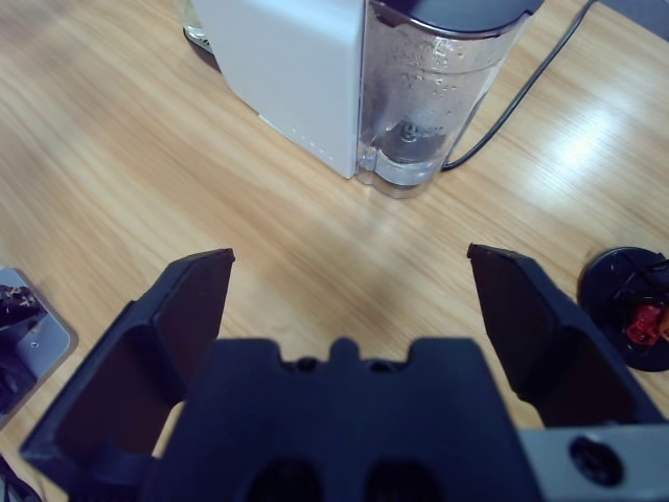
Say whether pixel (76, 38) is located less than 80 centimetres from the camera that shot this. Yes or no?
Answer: Yes
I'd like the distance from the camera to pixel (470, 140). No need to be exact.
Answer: 32 centimetres
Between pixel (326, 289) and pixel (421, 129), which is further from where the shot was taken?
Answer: Pixel (326, 289)
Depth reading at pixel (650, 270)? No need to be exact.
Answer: 27 centimetres
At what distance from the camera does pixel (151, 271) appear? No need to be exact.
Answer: 28 centimetres
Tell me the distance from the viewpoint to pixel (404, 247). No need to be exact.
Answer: 29 centimetres
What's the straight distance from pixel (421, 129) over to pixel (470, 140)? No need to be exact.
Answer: 14 centimetres
